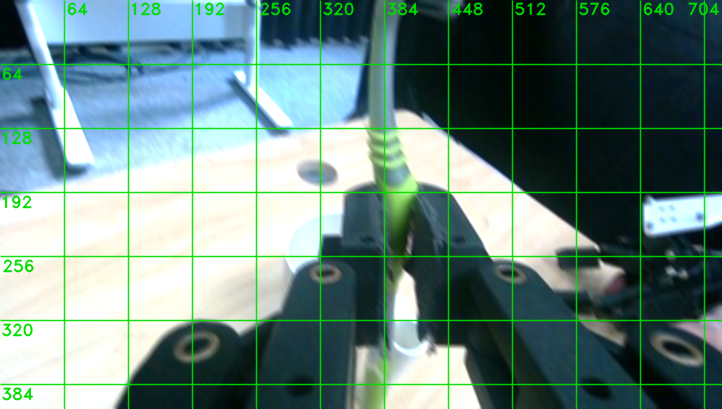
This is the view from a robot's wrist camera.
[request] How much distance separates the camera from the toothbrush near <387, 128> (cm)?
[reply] 9
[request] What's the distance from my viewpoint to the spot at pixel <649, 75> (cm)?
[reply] 96
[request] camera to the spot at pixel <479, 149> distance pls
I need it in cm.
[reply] 139
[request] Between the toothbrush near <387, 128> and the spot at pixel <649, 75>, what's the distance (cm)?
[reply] 119
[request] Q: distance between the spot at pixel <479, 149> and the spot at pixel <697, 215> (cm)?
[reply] 112
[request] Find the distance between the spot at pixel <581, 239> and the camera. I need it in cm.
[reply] 48
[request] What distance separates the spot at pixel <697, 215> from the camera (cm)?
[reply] 30
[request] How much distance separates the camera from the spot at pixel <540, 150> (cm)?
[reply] 122
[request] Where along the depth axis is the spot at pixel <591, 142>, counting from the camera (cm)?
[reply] 110
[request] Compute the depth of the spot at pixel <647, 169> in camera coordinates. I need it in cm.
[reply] 101
